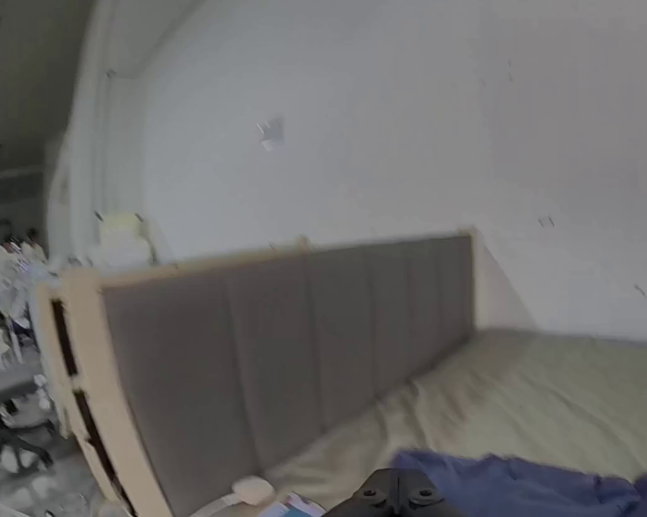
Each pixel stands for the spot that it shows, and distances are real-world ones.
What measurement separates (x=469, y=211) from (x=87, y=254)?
340.6cm

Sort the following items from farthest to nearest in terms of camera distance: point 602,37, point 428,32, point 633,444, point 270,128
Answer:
point 270,128 > point 428,32 > point 602,37 > point 633,444

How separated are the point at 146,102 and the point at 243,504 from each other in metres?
3.849

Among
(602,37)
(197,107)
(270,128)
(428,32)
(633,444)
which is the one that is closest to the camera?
(633,444)

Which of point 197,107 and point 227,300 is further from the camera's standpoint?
point 197,107

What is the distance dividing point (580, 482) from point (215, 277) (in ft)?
1.918

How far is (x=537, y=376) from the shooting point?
704mm

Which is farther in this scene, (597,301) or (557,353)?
(597,301)

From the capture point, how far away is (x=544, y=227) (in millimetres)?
1029

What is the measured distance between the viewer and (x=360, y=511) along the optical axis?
7.3 centimetres

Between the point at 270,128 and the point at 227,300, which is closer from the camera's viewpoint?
the point at 227,300

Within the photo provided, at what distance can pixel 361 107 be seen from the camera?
150.4 centimetres

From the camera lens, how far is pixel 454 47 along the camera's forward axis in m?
1.182

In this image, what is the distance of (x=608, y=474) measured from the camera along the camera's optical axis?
0.328 meters

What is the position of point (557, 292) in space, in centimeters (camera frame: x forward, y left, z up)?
(100.9, -77.9, -9.3)

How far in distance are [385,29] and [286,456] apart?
1633 millimetres

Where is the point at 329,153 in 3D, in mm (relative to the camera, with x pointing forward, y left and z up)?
(1652, -17, 498)

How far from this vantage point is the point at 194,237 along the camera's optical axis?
2.654 metres

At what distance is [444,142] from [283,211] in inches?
37.33

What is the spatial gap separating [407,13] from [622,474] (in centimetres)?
171.0

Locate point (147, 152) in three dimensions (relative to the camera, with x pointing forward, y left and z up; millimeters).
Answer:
(3216, 1747, 1074)

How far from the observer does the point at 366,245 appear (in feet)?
2.368

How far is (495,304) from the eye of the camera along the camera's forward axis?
116.9 centimetres
